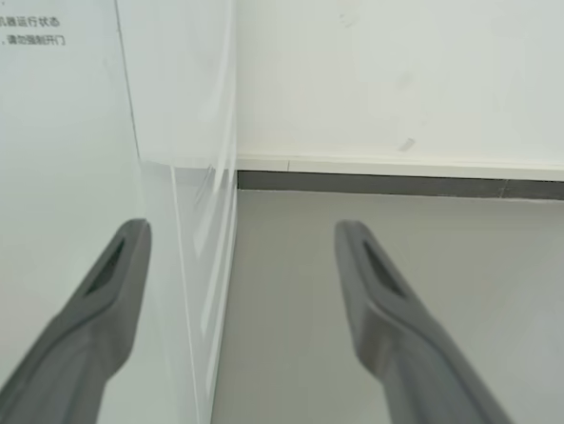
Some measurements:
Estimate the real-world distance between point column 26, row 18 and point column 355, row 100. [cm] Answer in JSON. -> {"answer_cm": 71.1}
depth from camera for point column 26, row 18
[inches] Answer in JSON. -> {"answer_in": 6.3}
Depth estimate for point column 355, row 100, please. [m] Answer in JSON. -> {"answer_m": 0.825}
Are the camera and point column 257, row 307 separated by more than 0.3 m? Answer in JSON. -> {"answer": true}
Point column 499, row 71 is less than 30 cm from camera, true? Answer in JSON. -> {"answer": false}
